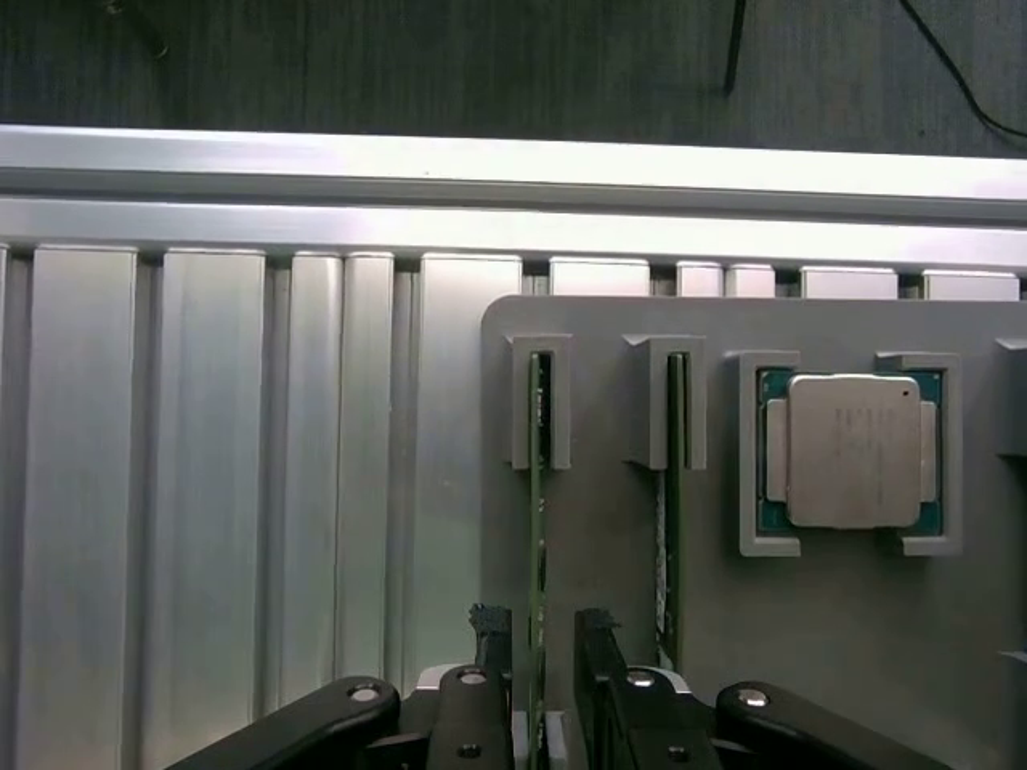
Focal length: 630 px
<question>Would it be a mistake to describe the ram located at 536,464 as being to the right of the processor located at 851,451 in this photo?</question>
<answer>Yes.</answer>
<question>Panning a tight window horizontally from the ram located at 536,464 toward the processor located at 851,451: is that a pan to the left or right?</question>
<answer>Right.</answer>
